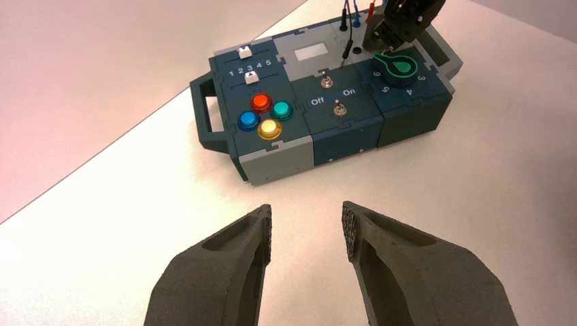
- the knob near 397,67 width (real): 5 cm
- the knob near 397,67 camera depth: 40 cm
